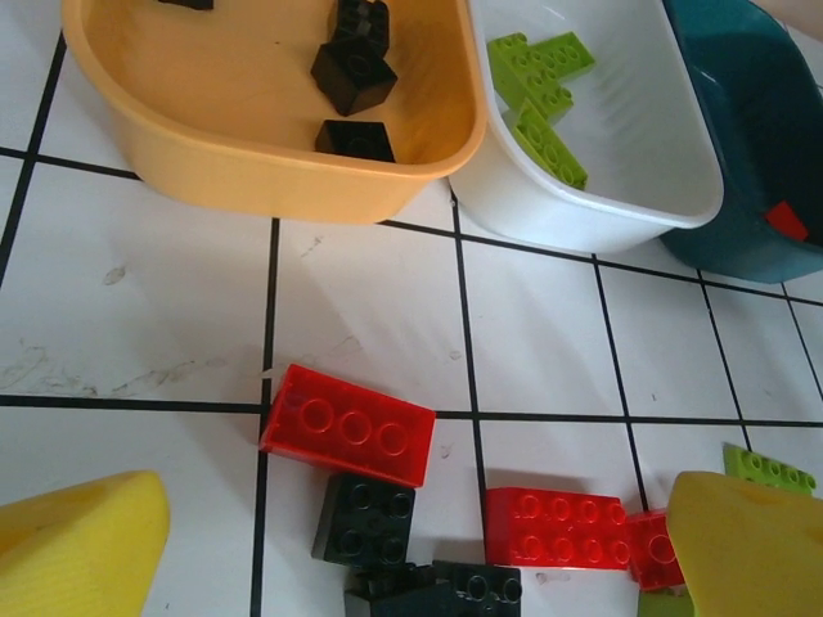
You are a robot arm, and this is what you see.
Prompt: Compared with the white container @ [633, 129], is the long red plastic brick @ [329, 423] closer to the camera or farther from it?
Response: Closer.

Prompt: Left or right: which way does the small square black plastic brick @ [364, 527] travel to reach the orange container @ [215, 99] in this shot?
Response: Left.

Prompt: For the small square black plastic brick @ [364, 527] to reach the white container @ [633, 129], which depth direction relative to the camera is needed: farther or closer?
Response: Farther.

Prompt: Using the small square black plastic brick @ [364, 527] as the origin, is the white container @ [633, 129] up or down along the image's vertical axis?
Response: Up.

Prompt: In the image, should the white container @ [633, 129] move up or down to reach the long red plastic brick @ [329, 423]?
Response: Down.

Prompt: left or right: which way does the orange container @ [215, 99] go to reach the white container @ [633, 129]?
Response: Right.

